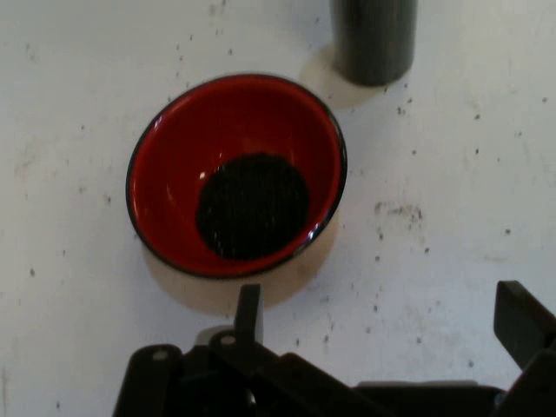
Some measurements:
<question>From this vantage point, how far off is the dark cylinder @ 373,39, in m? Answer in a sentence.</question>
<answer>The image puts the dark cylinder @ 373,39 at a depth of 0.387 m.</answer>
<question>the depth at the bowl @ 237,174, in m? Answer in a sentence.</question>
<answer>In this image, the depth of the bowl @ 237,174 is roughly 0.423 m.</answer>
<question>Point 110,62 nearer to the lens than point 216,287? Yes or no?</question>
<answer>no</answer>
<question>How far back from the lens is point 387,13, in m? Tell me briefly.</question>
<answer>Judging by eye, point 387,13 is 0.366 m from the camera.</answer>
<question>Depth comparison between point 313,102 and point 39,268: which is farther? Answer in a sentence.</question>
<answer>Of point 313,102 and point 39,268, the more distant from the viewpoint is point 39,268.</answer>
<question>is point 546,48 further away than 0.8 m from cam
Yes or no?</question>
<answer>no</answer>
